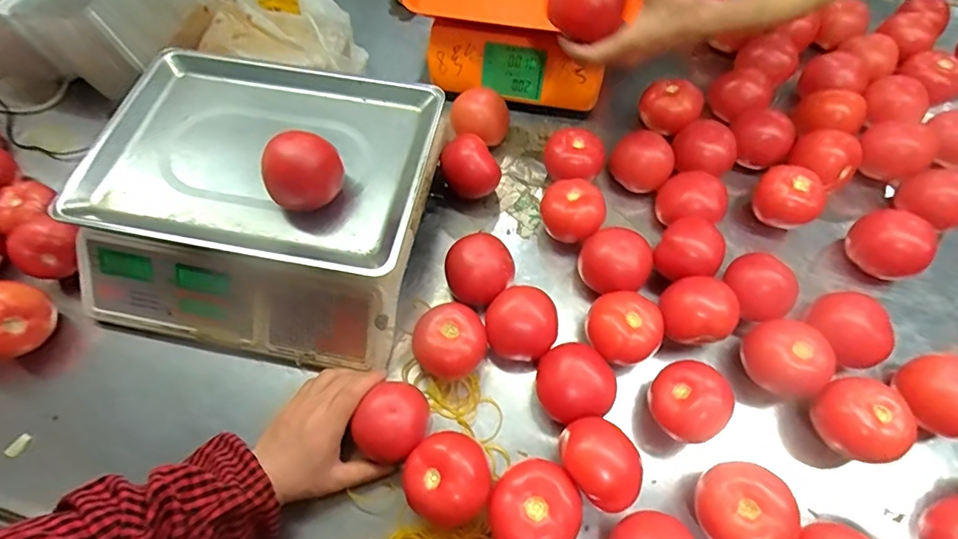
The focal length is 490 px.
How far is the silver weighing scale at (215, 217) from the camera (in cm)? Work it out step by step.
Endpoints: (74, 168), (415, 240)
Real size ≈ 38.7 cm
Size in pixels = √((415 − 74)² + (240 − 168)²) = 349 px
Depth = focal length × real size / size in pixels = 490 × 38.7 / 349 = 54.3 cm
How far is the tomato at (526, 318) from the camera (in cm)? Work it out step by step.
Endpoints: (521, 285), (521, 361)
Real size ≈ 8.0 cm
Size in pixels = 361 − 285 = 76 px
Depth = focal length × real size / size in pixels = 490 × 8.0 / 76 = 51.6 cm
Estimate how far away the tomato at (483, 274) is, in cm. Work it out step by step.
Endpoints: (477, 232), (477, 308)
Real size ≈ 8.5 cm
Size in pixels = 308 − 232 = 76 px
Depth = focal length × real size / size in pixels = 490 × 8.5 / 76 = 54.8 cm
